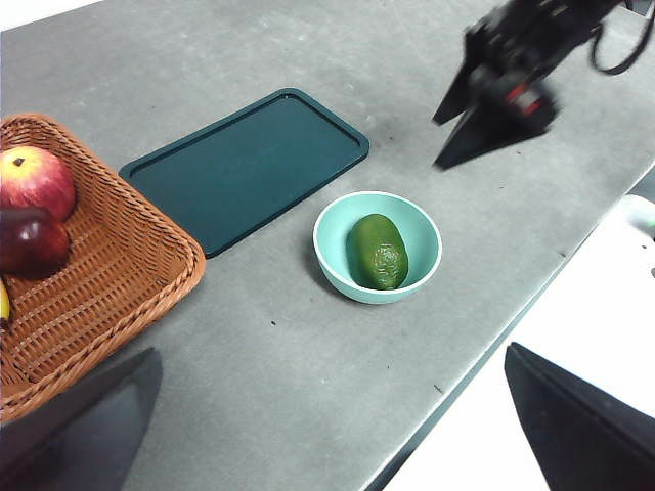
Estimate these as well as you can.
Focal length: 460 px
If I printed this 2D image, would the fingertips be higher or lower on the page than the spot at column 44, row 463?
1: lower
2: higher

2

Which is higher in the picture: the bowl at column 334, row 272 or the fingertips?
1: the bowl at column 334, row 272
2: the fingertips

1

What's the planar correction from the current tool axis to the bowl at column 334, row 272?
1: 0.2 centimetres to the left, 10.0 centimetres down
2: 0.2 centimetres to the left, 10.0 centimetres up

1

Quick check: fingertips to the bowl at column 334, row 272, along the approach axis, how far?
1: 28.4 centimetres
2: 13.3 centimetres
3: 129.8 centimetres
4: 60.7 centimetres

1

